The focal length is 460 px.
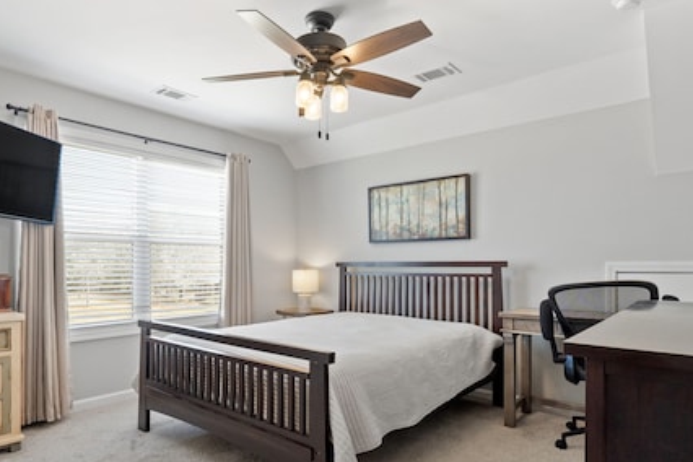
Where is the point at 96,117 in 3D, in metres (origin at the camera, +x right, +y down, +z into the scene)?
(-2.15, -0.96, 3.87)

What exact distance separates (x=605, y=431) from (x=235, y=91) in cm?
362

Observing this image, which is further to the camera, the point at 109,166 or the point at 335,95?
the point at 109,166

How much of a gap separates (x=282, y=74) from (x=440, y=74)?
152 cm

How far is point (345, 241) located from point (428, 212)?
109cm

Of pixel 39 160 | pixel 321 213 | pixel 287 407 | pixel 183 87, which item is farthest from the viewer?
pixel 321 213

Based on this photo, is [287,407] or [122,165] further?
[122,165]

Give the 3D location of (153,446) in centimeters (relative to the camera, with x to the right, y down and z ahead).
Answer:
(-128, 143, 285)

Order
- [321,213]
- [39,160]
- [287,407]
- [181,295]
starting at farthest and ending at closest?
[321,213]
[181,295]
[39,160]
[287,407]

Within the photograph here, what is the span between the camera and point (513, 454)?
2890mm

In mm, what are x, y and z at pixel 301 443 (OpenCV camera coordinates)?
(-225, 1058, 2185)

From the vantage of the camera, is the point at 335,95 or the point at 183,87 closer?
the point at 335,95

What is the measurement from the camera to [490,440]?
3.14 meters

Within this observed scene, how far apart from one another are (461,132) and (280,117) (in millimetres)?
1730

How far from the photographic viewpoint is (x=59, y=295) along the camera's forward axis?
133 inches

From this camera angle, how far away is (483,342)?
3692 millimetres

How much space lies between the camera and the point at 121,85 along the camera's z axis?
3680 mm

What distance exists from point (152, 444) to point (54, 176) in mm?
2032

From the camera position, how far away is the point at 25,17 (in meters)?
2.68

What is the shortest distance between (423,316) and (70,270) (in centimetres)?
316

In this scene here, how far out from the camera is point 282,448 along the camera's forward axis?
2.25m

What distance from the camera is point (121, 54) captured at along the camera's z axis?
3164 mm

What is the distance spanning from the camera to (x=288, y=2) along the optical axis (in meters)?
2.58
